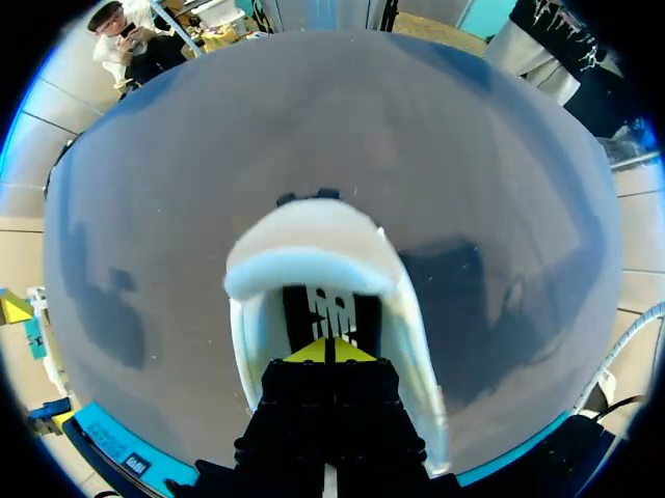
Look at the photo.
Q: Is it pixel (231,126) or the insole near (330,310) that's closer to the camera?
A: Should be the insole near (330,310).
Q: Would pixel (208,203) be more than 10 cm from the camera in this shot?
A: Yes.
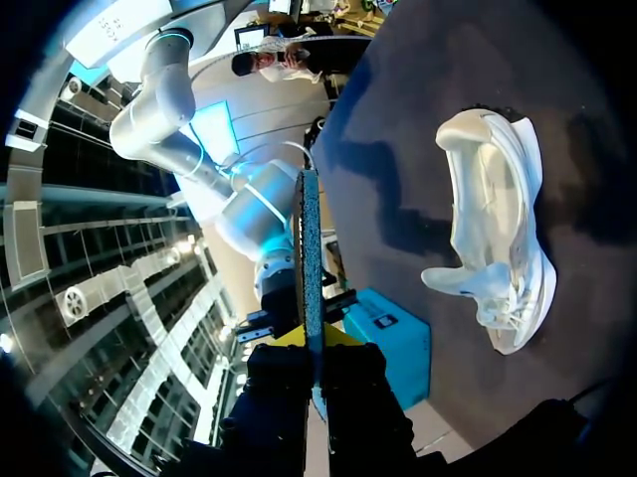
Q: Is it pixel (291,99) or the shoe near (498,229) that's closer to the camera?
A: Should be the shoe near (498,229).
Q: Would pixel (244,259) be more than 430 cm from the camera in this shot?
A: No.
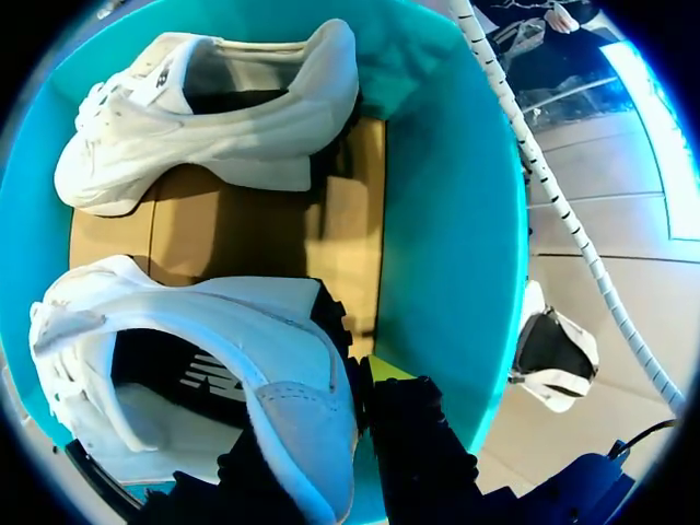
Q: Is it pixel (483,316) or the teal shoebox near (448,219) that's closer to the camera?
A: Should be pixel (483,316).
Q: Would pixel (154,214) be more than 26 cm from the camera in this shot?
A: No.
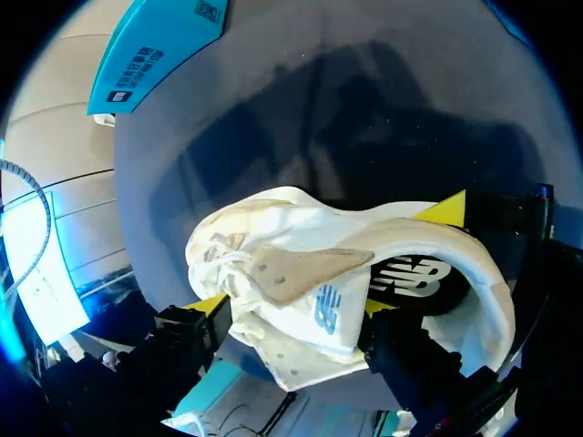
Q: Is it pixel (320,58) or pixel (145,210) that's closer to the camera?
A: Should be pixel (320,58).
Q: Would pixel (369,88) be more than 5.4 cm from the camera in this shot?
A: Yes.
